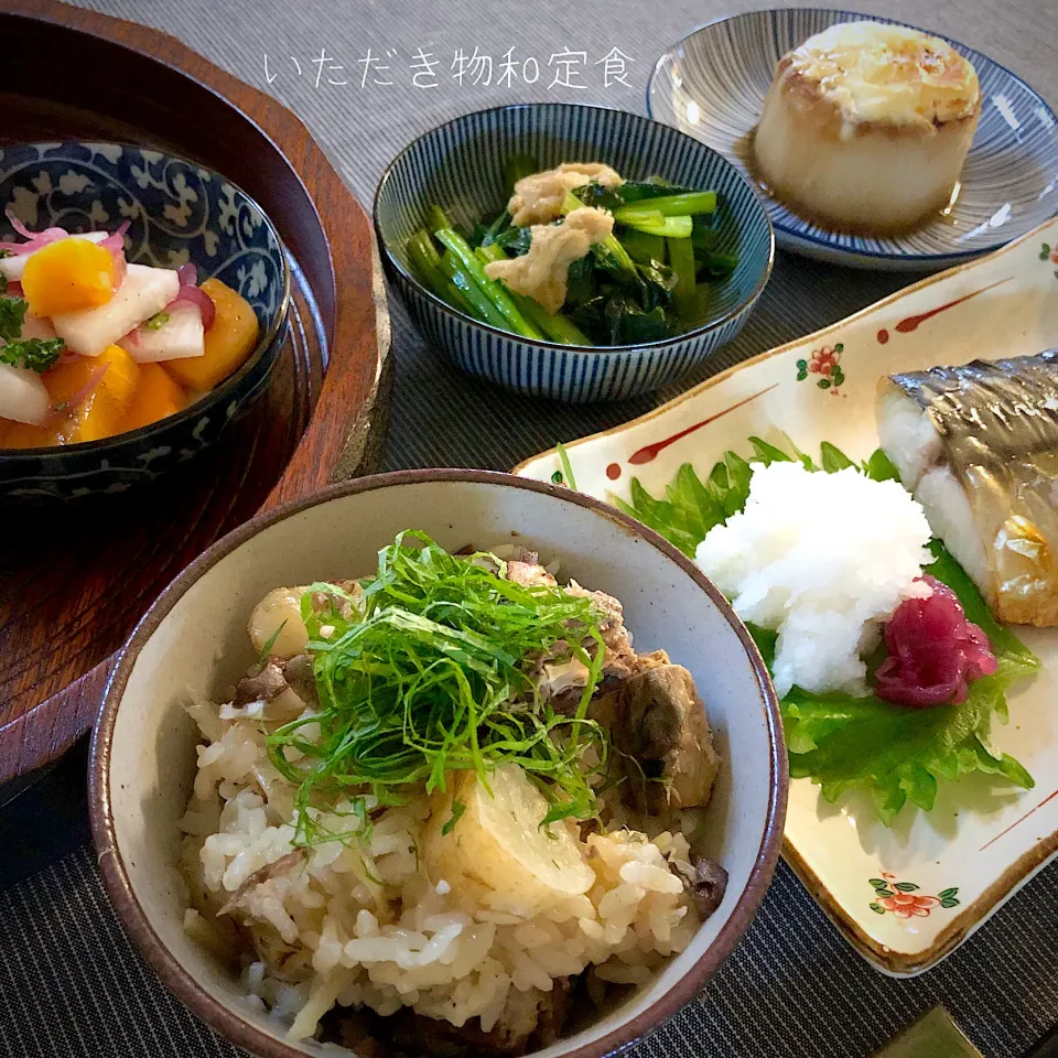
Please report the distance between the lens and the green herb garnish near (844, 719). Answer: 12.0 inches
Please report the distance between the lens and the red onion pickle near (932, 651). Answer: 12.2 inches
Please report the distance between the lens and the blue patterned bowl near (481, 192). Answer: 15.6 inches
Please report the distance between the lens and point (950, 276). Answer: 15.3 inches
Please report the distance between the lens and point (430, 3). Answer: 19.1 inches
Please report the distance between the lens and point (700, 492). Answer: 13.3 inches
